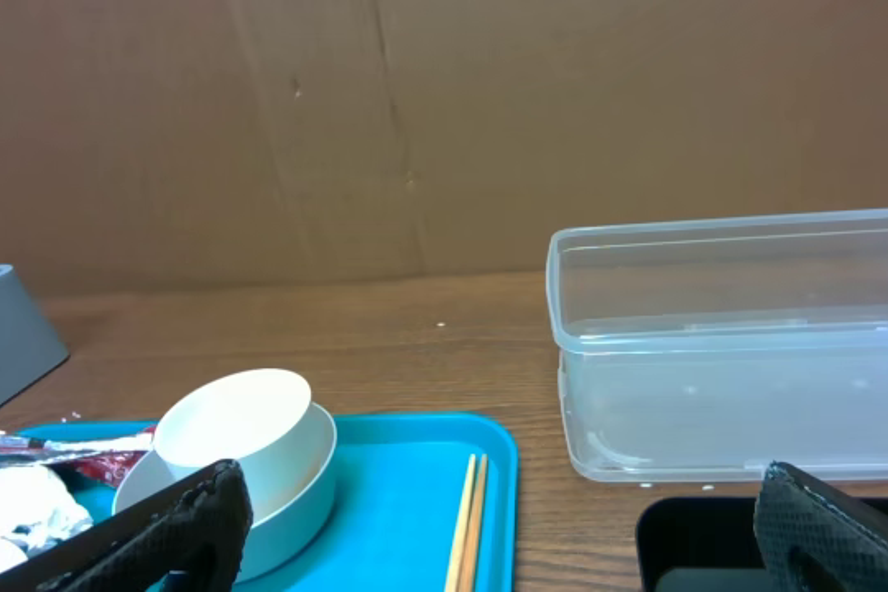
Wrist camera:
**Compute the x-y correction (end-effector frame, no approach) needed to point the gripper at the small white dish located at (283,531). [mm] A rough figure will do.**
Left 116 millimetres; down 162 millimetres

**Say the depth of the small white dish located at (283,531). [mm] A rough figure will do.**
283 millimetres

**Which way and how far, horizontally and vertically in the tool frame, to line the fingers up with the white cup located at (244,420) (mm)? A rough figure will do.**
Left 139 millimetres; down 110 millimetres

